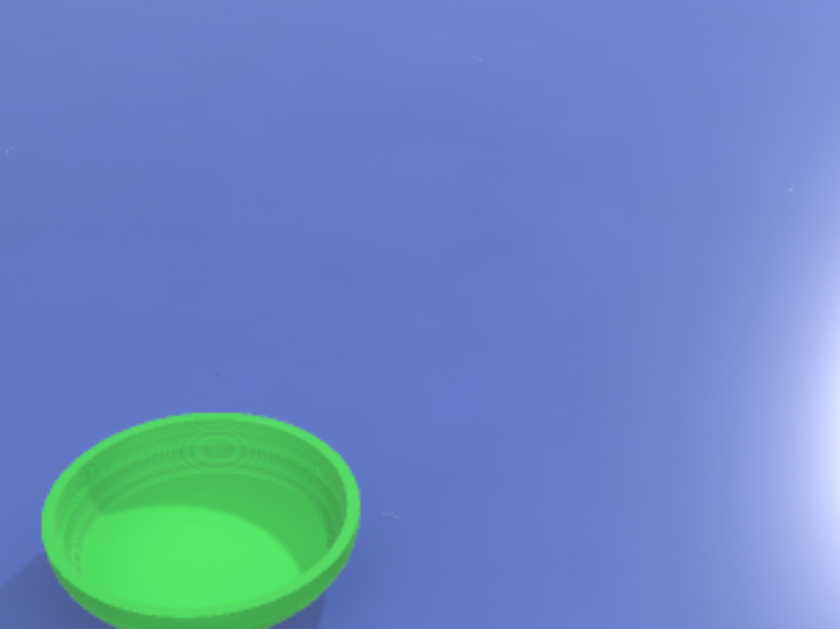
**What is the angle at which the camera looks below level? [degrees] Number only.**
34

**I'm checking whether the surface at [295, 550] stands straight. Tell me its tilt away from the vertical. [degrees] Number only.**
90

